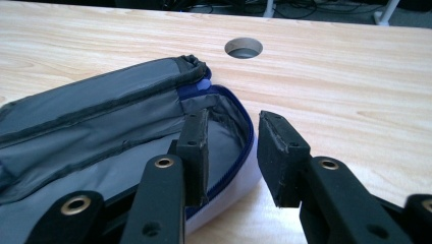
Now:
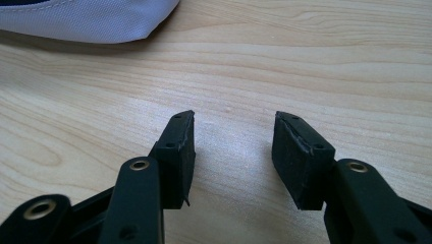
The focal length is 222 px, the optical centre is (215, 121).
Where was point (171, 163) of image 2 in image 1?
on the gripper
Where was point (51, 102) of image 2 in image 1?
out of view
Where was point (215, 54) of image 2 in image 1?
out of view
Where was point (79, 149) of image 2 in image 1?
out of view
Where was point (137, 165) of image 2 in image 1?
on the gripper
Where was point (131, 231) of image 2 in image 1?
on the gripper
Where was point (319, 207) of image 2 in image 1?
on the gripper
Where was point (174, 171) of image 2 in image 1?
on the gripper
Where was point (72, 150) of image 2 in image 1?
out of view
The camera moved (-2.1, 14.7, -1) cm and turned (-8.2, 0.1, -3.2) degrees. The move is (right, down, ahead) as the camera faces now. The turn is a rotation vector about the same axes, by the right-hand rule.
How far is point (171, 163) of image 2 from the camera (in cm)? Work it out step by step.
Same point in image 1: it moves with the camera, so can't triangulate
Depth by eye: about 7.0 cm
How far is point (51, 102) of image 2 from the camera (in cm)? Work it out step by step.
Same point in image 1: out of view, so can't triangulate
Depth by eye: about 13.2 cm
